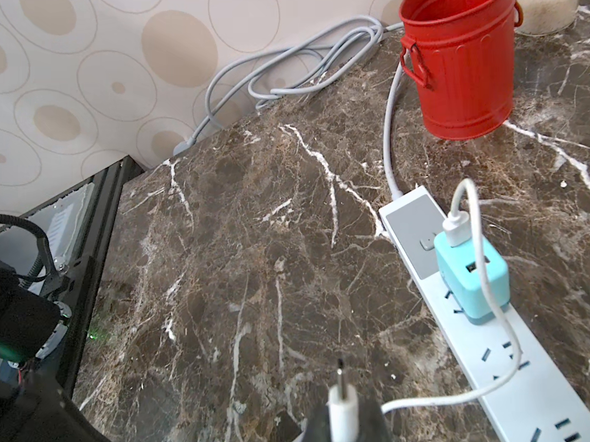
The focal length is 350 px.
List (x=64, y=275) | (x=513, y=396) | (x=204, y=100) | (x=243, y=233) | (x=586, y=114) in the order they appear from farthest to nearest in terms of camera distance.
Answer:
(x=204, y=100) → (x=64, y=275) → (x=243, y=233) → (x=586, y=114) → (x=513, y=396)

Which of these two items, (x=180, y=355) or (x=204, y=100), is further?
(x=204, y=100)

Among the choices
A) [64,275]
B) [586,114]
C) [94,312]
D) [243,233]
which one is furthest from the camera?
[64,275]

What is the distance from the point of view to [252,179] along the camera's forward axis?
17.70 inches

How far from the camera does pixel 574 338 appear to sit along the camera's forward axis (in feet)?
0.63

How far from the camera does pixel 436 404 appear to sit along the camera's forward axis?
20.8 centimetres

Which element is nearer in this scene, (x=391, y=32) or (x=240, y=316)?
(x=240, y=316)

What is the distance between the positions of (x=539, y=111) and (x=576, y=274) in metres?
0.17

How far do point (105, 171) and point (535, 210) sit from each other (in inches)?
25.76

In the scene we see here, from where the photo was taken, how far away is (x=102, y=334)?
405mm

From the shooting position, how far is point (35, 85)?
1.855ft

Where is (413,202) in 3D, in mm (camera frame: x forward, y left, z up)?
(271, -98, 14)

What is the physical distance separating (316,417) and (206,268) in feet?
1.05

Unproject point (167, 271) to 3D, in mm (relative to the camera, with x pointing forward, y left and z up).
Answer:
(418, 140, -53)

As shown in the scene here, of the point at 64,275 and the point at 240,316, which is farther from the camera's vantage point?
the point at 64,275

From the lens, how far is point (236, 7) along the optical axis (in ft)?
1.75

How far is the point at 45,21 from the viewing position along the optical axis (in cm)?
51.7

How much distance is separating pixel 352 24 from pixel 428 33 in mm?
334

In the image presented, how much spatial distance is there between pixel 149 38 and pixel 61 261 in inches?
12.54

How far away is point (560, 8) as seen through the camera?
339mm

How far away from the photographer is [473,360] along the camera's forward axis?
7.33 inches

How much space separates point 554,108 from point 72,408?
0.43 meters

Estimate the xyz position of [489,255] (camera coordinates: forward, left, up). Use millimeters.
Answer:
(171, -104, -17)
